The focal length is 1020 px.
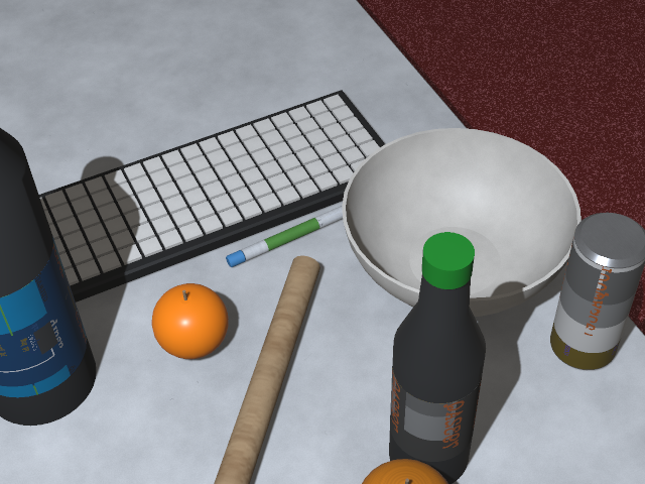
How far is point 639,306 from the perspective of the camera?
161.3cm

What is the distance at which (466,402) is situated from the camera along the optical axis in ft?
2.199

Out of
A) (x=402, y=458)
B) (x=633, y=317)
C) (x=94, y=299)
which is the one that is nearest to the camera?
(x=402, y=458)

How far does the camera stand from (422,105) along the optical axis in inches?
40.50

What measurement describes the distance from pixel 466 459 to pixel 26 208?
355 mm

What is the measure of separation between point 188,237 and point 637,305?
3.125ft

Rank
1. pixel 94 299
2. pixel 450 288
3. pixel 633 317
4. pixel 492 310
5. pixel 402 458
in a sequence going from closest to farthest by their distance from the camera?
pixel 450 288 < pixel 402 458 < pixel 492 310 < pixel 94 299 < pixel 633 317

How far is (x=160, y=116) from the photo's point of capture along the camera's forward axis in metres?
1.028

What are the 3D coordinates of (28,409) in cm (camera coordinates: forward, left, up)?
(77.5, 22.3, -12.8)

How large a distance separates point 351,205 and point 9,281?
30.5cm

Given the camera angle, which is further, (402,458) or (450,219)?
(450,219)

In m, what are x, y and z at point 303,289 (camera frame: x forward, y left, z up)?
(0.844, 0.015, -0.040)

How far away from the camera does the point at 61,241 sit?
0.900 m

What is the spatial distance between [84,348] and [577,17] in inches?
63.14

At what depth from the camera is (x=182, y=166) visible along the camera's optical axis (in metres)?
0.955

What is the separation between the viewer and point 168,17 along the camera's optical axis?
1139 mm

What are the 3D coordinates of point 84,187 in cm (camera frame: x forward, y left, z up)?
(94.5, 22.1, 5.1)

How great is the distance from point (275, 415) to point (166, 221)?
21.8 cm

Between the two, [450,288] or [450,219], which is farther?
[450,219]

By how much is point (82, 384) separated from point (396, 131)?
15.74 inches

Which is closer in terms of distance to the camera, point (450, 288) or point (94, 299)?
point (450, 288)

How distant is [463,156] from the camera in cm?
91.3

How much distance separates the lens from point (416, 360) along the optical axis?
25.28 inches
